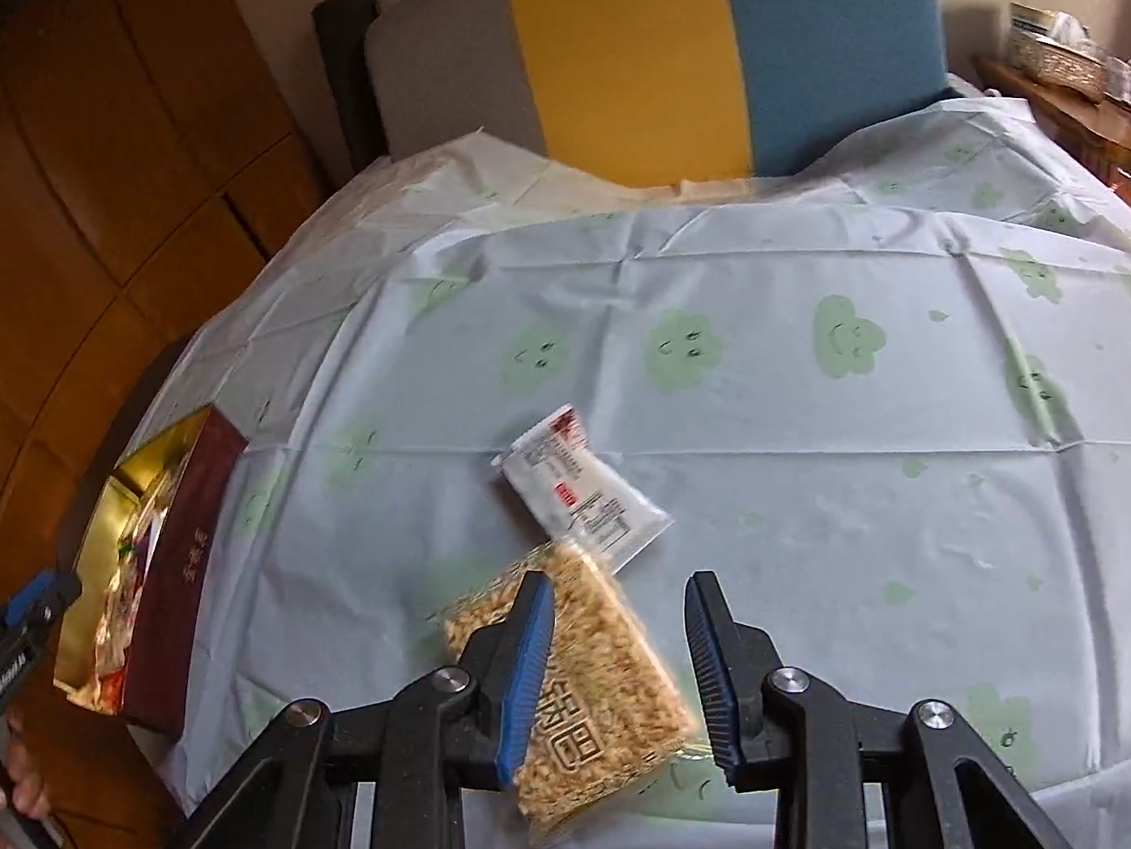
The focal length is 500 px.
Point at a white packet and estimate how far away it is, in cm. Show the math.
Position in the image: (578, 499)
Opposite edges: (543, 527), (609, 467)
Size in the image = sqrt((609 - 543)^2 + (527 - 467)^2) = 89 px
Real size ≈ 4.2 cm
Distance from the camera = focal length * real size / size in the image = 500 * 4.2 / 89 = 23.6 cm
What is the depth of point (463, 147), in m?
0.713
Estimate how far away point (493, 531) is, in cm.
24.3
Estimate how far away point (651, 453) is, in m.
0.251
